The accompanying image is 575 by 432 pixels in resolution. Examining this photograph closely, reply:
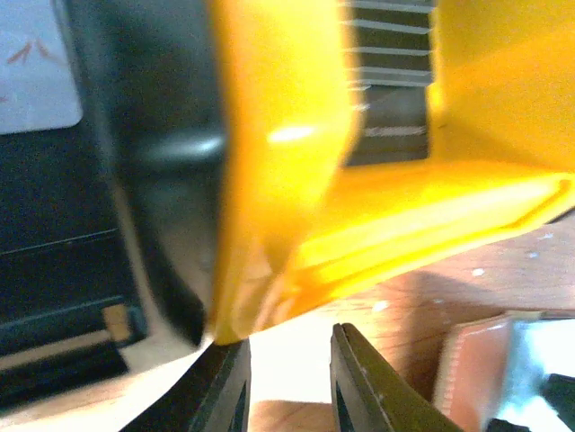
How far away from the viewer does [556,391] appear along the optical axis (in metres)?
0.177

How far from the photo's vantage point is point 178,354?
10.5 centimetres

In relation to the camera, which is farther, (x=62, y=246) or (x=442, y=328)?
(x=442, y=328)

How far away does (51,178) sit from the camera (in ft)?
0.295

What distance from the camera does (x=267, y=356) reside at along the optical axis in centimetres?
12.0

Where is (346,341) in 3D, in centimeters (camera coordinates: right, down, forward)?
(1.4, 2.9, 8.1)

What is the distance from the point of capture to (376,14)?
11.8 centimetres

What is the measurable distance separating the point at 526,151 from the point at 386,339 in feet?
0.282

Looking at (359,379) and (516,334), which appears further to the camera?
(516,334)

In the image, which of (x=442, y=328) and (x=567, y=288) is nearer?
(x=442, y=328)

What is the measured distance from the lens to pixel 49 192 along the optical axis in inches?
3.55

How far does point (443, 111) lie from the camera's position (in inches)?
5.44

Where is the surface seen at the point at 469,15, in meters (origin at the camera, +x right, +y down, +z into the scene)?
(0.067, -0.072, 0.125)

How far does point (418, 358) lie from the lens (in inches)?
5.93

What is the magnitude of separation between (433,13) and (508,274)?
0.125 meters

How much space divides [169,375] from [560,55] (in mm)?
156

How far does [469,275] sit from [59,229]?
0.527 ft

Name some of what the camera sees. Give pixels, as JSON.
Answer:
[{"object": "whitish card", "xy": [31, 81]}]
